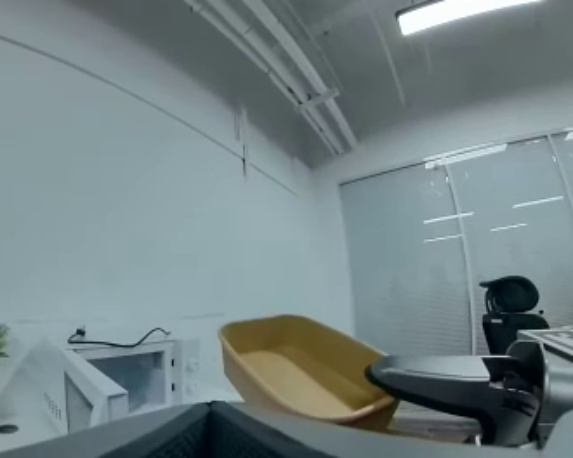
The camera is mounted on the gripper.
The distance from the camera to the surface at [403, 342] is 2.59 m.
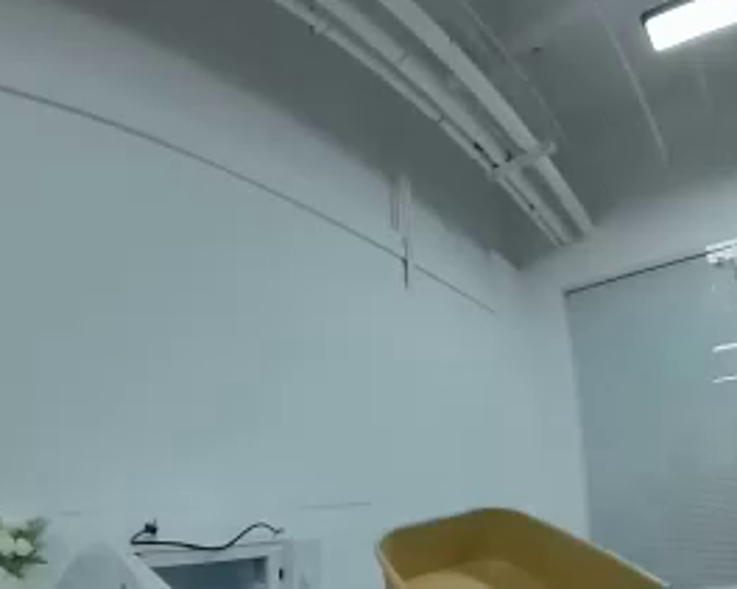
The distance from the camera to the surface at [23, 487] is 0.78 m.
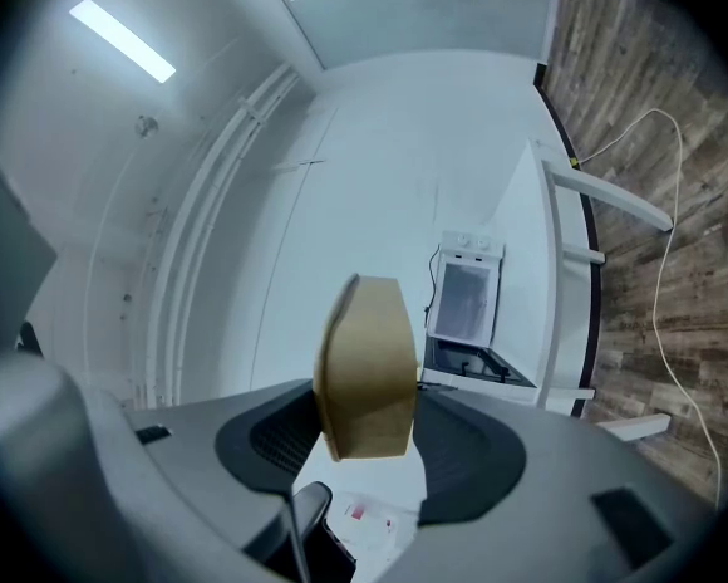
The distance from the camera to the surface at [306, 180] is 1.60 m.
